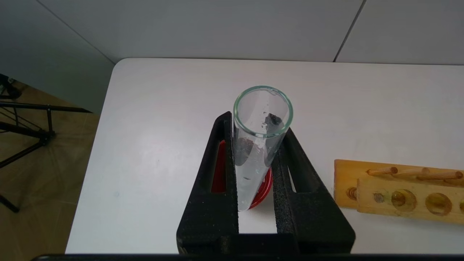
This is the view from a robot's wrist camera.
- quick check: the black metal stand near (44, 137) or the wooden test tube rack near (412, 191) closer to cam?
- the wooden test tube rack
